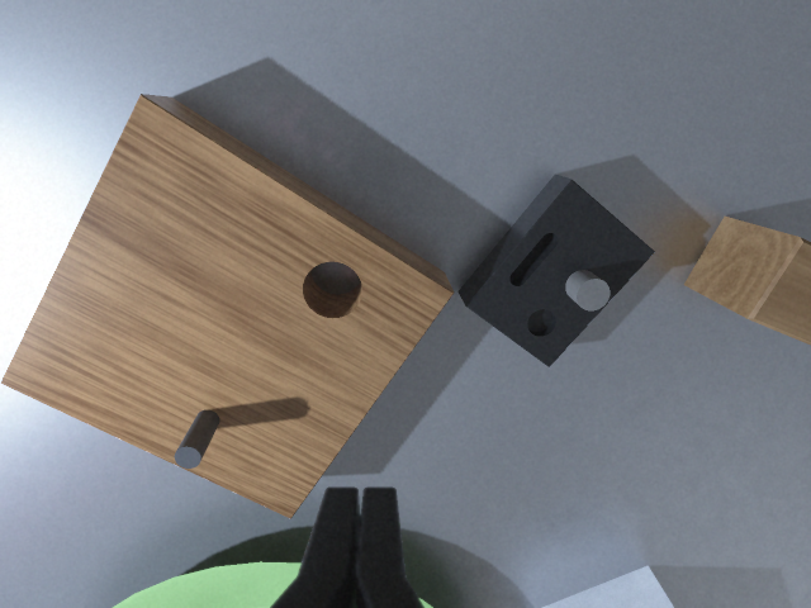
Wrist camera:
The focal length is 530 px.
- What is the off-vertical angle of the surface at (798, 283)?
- 90 degrees.
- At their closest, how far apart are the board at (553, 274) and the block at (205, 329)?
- 1 centimeter.
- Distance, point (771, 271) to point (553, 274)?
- 8 centimeters.
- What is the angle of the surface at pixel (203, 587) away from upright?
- 63 degrees.
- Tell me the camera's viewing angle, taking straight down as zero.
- 20 degrees.
